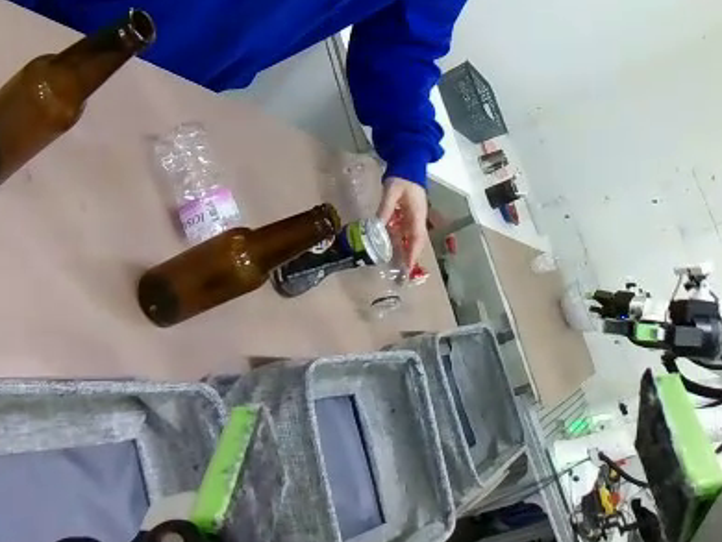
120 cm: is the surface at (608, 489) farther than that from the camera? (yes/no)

Yes

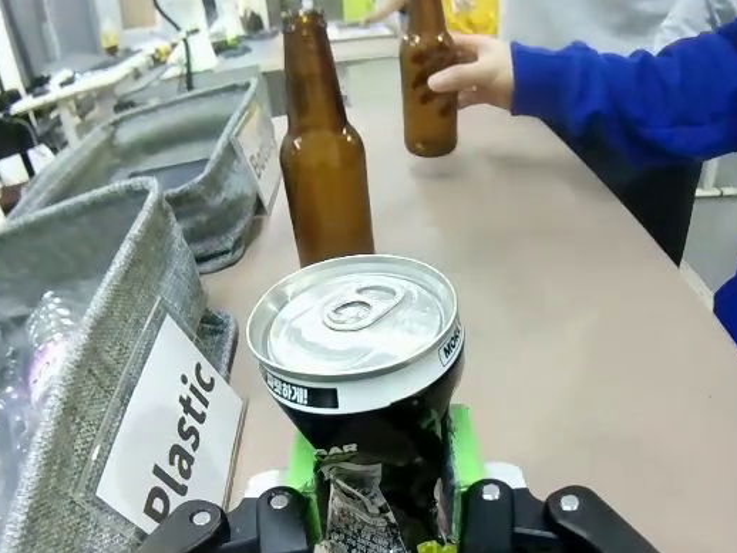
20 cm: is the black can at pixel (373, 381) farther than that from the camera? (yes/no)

No

